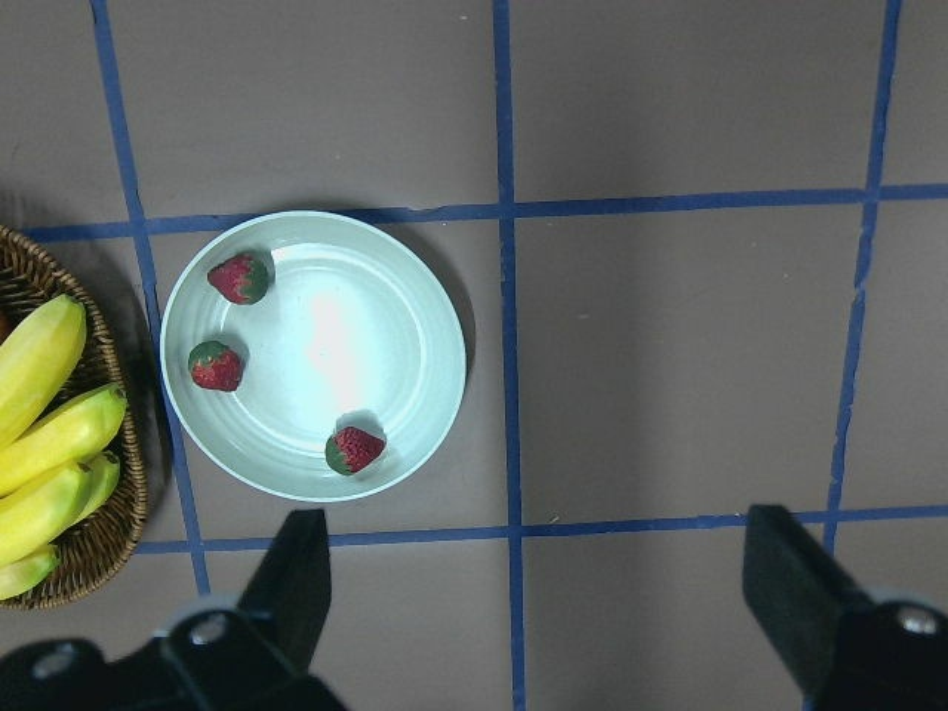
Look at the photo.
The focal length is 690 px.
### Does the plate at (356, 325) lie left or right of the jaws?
left

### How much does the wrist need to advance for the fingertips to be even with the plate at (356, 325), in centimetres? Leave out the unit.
30.7

